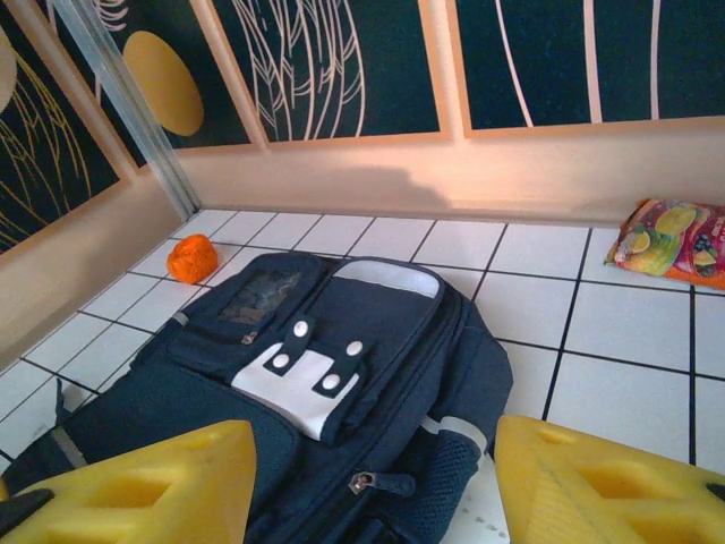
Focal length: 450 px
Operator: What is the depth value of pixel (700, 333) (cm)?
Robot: The camera is 38.6 centimetres from pixel (700, 333).
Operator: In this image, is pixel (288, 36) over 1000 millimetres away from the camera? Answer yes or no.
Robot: No.
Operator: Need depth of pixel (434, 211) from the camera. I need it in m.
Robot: I'd say 0.673 metres.
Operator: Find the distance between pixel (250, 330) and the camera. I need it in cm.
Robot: Looks like 43.1 centimetres.
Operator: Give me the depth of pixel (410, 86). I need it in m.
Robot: It's about 0.572 metres away.
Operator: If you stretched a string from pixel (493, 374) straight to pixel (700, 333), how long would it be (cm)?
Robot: ~19.8 centimetres
